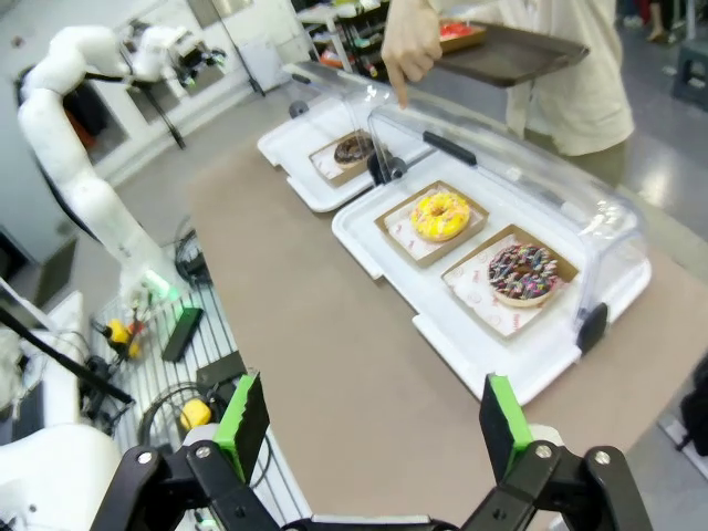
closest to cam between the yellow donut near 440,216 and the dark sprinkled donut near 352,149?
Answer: the yellow donut
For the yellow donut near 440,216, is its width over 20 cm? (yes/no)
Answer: no
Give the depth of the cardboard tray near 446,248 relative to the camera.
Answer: ~58.8 cm
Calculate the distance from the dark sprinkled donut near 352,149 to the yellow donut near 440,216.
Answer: ~31.5 cm
